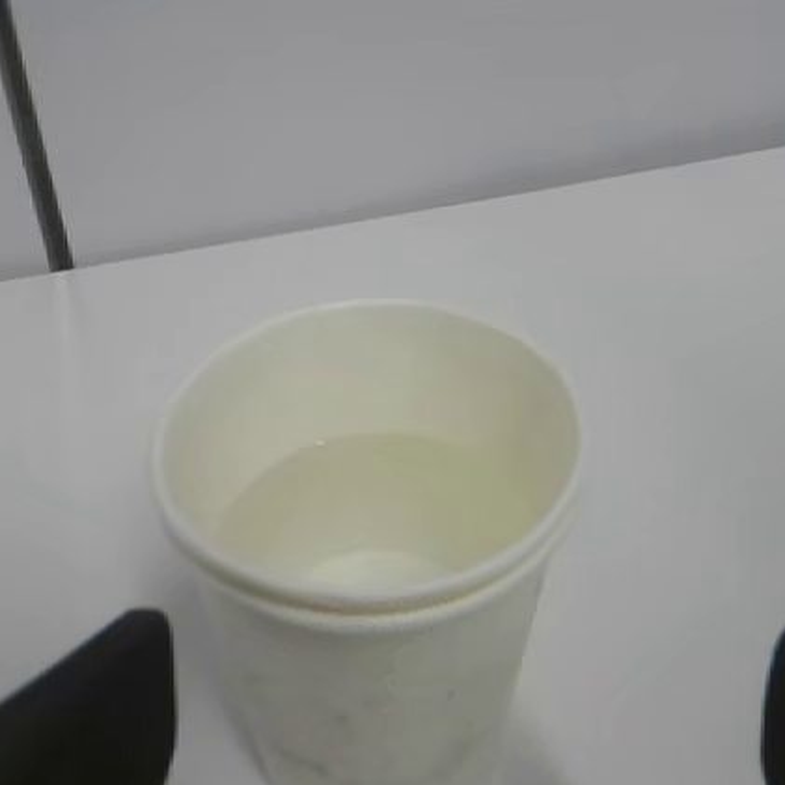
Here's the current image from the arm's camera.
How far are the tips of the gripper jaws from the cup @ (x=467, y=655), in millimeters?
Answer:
roughly 18 millimeters
